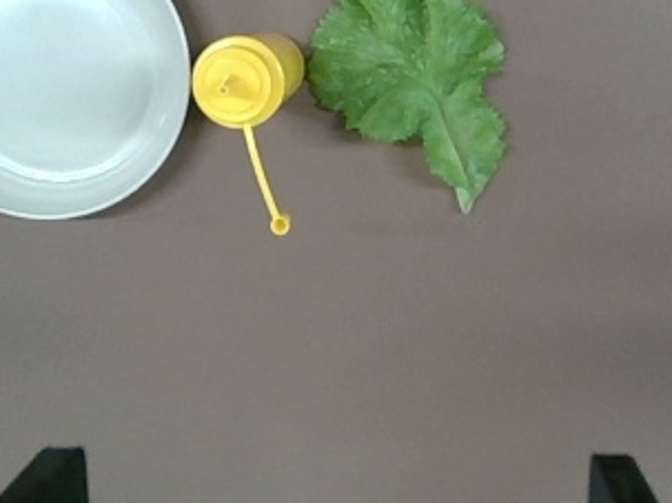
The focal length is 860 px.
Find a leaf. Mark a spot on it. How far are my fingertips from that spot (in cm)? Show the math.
Where the fingertips would meet: pixel (345, 473), depth ≈ 16.4 cm
Leaf: pixel (404, 56), depth ≈ 56.9 cm
Ahead = object depth - fingertip depth = 56.9 - 16.4 = 40.5 cm
Right of the fingertips ≈ 1.2 cm
Down from the fingertips ≈ -12.9 cm
Distance = √(ahead² + right² + down²) = √(40.5² + 1.2² + (-12.9)²) = 42.5 cm
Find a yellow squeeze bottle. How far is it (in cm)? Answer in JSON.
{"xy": [247, 78], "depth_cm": 42.8}
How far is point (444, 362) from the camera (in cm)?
62.2
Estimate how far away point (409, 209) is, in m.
0.601
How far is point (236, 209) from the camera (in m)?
0.599
